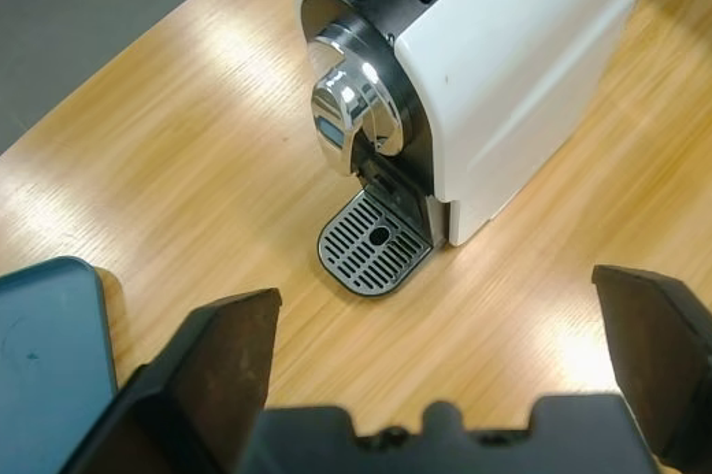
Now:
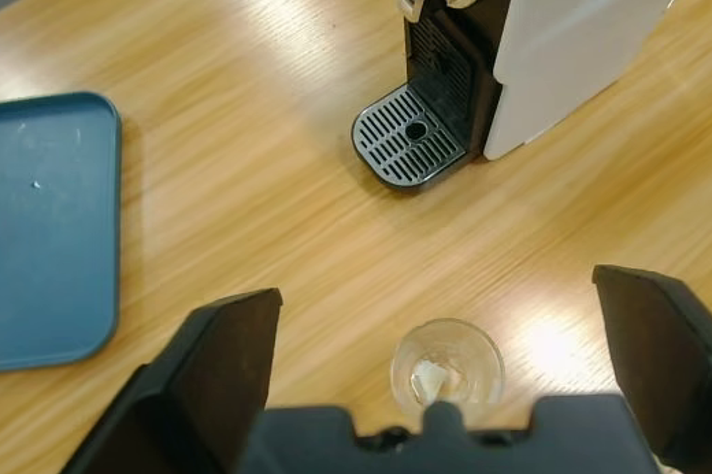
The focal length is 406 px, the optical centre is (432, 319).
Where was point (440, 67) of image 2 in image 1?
[387, 185]
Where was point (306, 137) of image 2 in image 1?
[276, 257]
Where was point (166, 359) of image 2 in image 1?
on the gripper
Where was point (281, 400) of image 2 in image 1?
out of view
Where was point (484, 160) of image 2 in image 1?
[451, 247]
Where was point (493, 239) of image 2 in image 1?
[475, 323]
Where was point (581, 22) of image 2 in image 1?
[515, 126]
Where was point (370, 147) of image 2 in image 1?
[337, 262]
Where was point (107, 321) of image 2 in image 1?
out of view
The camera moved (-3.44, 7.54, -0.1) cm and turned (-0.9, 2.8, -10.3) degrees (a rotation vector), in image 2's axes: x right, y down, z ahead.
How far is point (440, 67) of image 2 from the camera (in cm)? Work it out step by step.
Match in image 1: (387, 185)
Lens distortion: small
With the camera's turn undone = (387, 185) rotated by (0.9, -2.8, 10.3) degrees = (392, 169)
Parallax in y = 169 − 67 = 102 px
Pixels from centre = 169 − 319 = -150 px
Depth = (focal length × move down − pixels from centre × move ahead) ÷ parallax = (406 × 7.54 − (-150) × (-0.1)) ÷ 102 = (3061.24 − 15) ÷ 102 = 3046.24 ÷ 102 = 29.9 cm
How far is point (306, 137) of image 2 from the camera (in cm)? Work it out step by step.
Match in image 1: (276, 257)
Lens distortion: small
With the camera's turn undone = (276, 257) rotated by (0.9, -2.8, 10.3) degrees = (267, 220)
Parallax in y = 220 − 137 = 83 px
Pixels from centre = 220 − 319 = -99 px
Depth = (focal length × move down − pixels from centre × move ahead) ÷ parallax = (406 × 7.54 − (-99) × (-0.1)) ÷ 83 = (3061.24 − 9.9) ÷ 83 = 3051.34 ÷ 83 = 36.8 cm
